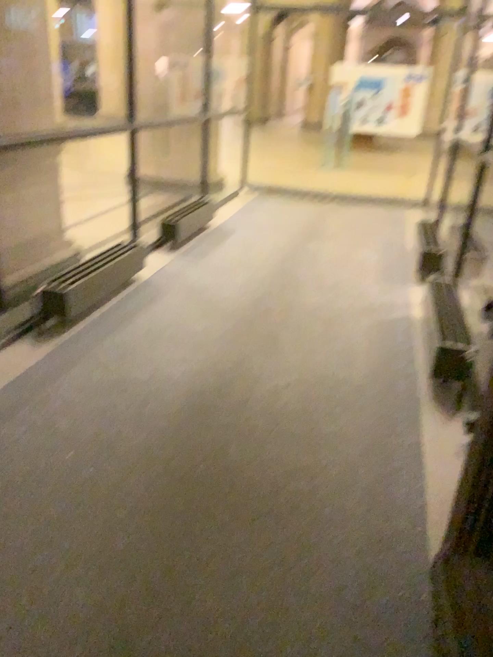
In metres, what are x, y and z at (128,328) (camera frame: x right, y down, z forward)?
(-0.77, 0.05, 3.61)

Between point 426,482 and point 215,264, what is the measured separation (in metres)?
3.05

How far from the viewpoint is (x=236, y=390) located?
9.78 ft

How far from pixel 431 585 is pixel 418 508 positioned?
528mm

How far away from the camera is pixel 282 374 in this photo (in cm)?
317

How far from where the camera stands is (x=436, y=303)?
3600 mm

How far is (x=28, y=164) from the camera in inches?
154

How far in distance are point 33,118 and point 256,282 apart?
6.79ft

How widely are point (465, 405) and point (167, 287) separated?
2.43 metres

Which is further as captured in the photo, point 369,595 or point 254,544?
point 254,544

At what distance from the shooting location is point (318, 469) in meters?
2.40

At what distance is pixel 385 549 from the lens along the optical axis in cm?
200

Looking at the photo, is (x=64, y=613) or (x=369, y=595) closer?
(x=64, y=613)

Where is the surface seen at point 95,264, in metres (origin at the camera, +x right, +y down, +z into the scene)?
(-1.09, -0.41, 3.95)

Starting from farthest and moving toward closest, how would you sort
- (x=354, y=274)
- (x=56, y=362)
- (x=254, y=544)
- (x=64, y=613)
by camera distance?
(x=354, y=274), (x=56, y=362), (x=254, y=544), (x=64, y=613)

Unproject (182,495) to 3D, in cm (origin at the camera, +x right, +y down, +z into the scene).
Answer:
(-26, 70, 220)

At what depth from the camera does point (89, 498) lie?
84.3 inches

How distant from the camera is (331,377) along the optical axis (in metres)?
3.17

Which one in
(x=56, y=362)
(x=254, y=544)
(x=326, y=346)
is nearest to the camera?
(x=254, y=544)

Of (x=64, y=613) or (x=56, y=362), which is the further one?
(x=56, y=362)

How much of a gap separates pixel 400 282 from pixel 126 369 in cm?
273

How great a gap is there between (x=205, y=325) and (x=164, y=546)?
195cm

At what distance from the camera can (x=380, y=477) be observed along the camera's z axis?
7.79ft
